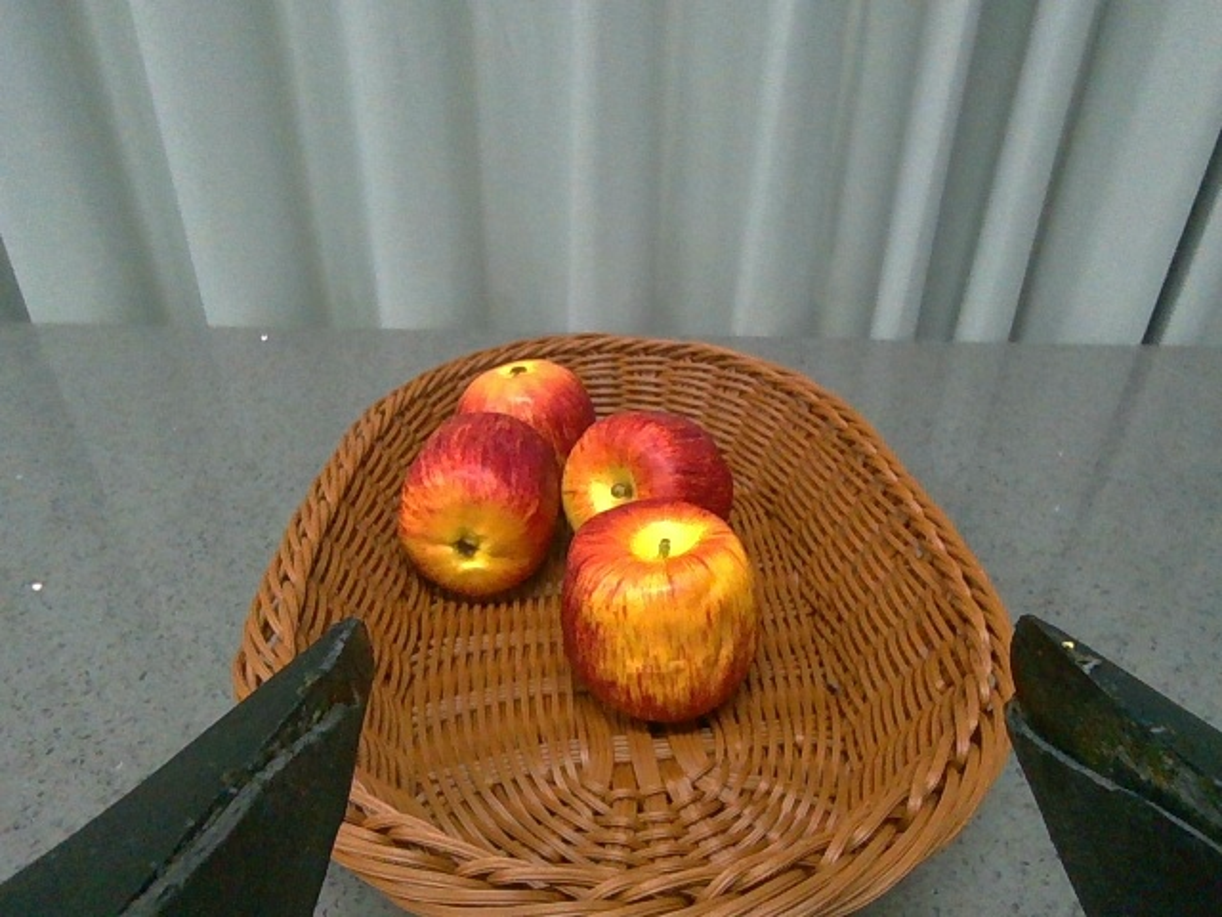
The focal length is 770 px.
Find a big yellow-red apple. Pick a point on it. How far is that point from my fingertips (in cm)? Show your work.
Where the fingertips would meet: at (677, 630), depth: about 10.2 cm
Big yellow-red apple: at (659, 621), depth: about 23.8 cm
Ahead = object depth - fingertip depth = 23.8 - 10.2 = 13.6 cm
Right of the fingertips: about 0.6 cm
Down from the fingertips: about 2.6 cm
Distance = sqrt(ahead^2 + right^2 + down^2) = sqrt(13.6^2 + 0.6^2 + 2.6^2) = 13.9 cm
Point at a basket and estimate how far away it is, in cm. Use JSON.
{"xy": [506, 797], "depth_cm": 23.7}
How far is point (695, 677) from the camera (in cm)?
24.5
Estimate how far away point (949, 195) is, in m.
0.614
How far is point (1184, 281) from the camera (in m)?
0.617
